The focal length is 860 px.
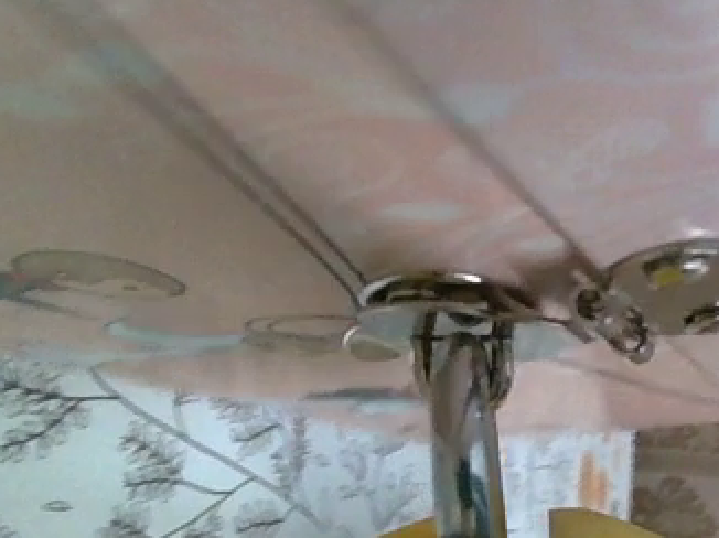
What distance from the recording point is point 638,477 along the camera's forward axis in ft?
2.14

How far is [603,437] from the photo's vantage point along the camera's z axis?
523 mm

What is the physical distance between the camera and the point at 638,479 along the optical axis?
0.65 meters

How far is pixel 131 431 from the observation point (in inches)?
6.69

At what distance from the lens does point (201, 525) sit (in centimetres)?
18.8

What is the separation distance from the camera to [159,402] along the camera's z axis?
177 mm

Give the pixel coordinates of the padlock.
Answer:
[468,481]

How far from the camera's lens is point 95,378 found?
0.16 meters
